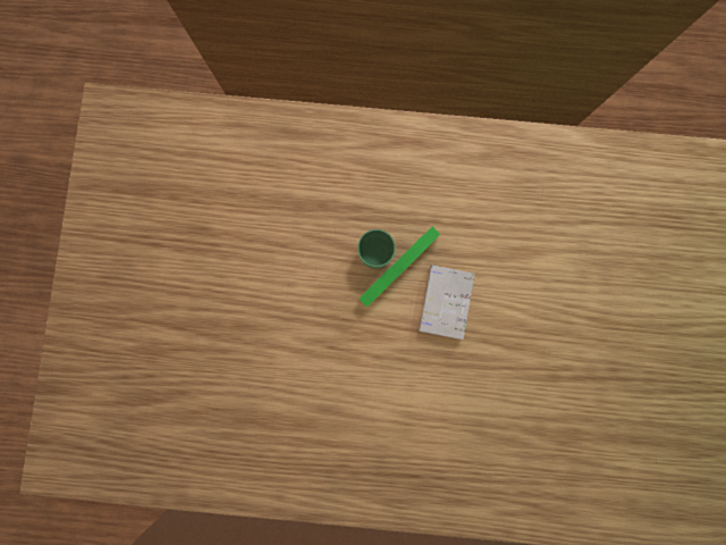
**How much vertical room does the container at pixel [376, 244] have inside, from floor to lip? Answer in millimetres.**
38 mm.

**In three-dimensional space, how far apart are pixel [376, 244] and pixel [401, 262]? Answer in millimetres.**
43 mm.

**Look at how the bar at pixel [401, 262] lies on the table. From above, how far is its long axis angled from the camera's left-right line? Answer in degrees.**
45 degrees.

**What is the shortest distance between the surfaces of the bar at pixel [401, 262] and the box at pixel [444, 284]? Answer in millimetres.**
19 mm.

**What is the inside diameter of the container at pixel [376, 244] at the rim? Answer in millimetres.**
42 mm.

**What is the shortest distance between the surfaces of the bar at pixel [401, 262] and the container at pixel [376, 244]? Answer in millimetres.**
5 mm.

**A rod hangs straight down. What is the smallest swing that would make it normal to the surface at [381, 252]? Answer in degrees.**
0 degrees.

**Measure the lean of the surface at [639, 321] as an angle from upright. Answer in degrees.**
90 degrees.

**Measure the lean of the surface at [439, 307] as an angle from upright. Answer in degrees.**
90 degrees.

